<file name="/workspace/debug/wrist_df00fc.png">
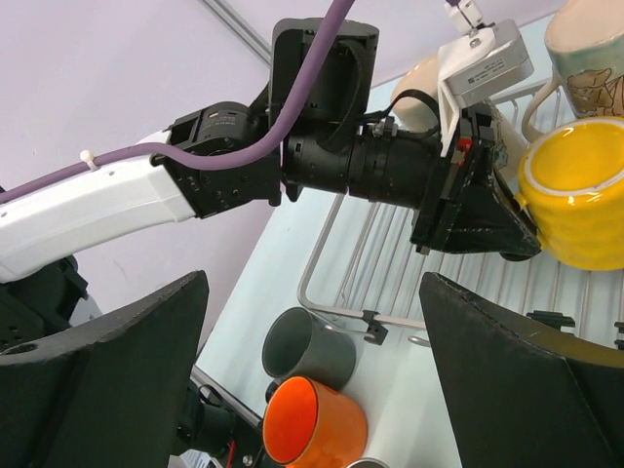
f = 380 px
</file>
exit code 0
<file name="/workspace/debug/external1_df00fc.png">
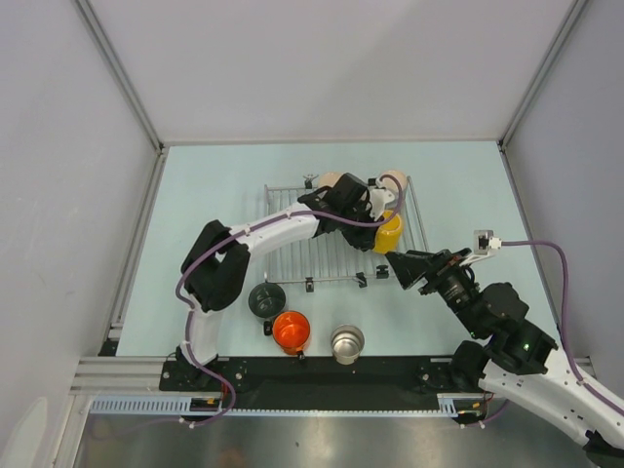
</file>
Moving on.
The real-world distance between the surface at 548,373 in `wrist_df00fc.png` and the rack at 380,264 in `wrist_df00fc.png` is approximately 48.2 centimeters.
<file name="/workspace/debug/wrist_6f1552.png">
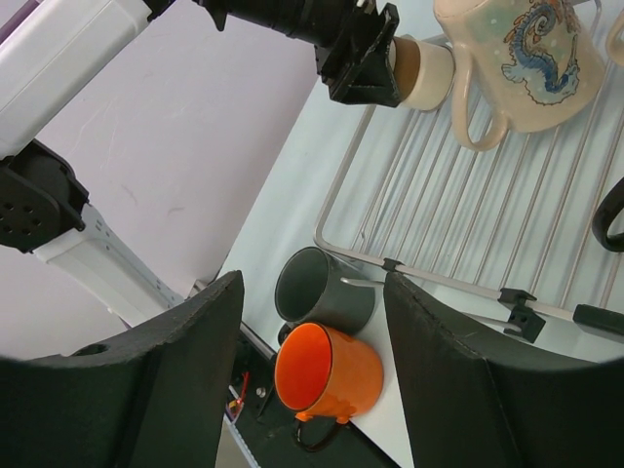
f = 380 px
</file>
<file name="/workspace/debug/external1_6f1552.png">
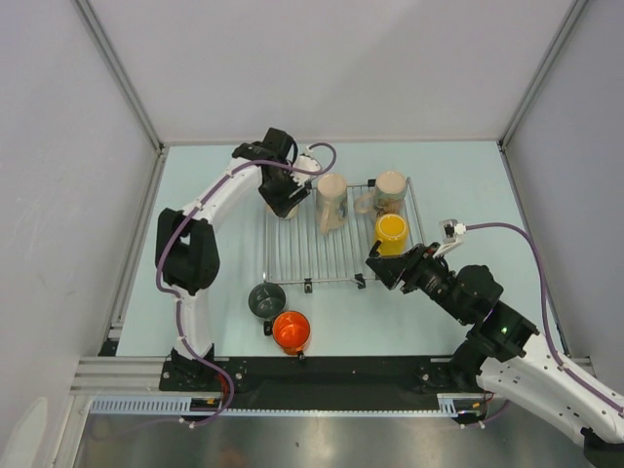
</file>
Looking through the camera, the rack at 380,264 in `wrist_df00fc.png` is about 54.7 centimeters away.
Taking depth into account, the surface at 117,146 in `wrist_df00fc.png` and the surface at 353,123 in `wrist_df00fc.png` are 66.1 centimeters apart.
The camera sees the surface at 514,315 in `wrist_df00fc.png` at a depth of 9.8 centimeters.
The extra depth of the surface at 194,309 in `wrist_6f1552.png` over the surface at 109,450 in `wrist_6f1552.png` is 4.4 centimeters.
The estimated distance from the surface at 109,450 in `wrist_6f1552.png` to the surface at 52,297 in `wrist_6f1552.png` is 78.6 centimeters.
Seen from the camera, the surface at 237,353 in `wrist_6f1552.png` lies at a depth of 57.0 centimeters.
